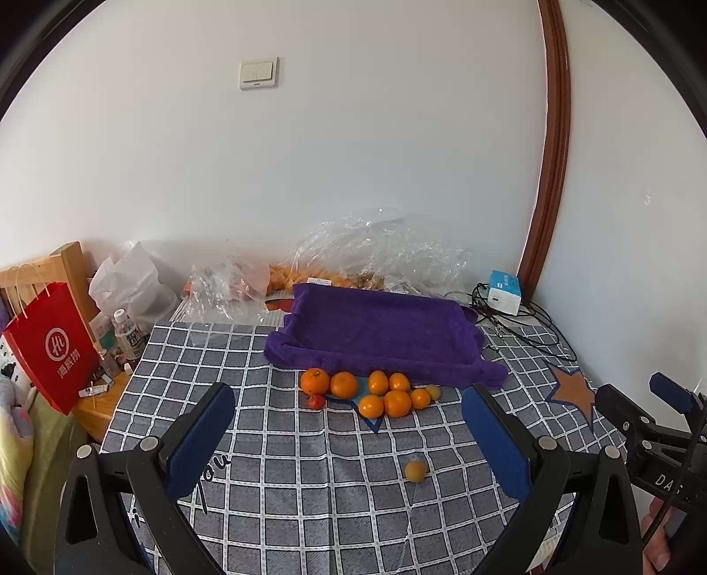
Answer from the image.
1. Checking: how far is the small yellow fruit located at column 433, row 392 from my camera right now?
~38.2 centimeters
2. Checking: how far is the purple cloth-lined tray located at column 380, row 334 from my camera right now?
~50.9 centimeters
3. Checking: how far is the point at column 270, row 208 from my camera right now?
~60.6 centimeters
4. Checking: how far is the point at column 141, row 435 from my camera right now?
~26.1 centimeters
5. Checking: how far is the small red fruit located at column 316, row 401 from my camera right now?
~35.4 centimeters
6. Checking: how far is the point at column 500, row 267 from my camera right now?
~74.5 centimeters
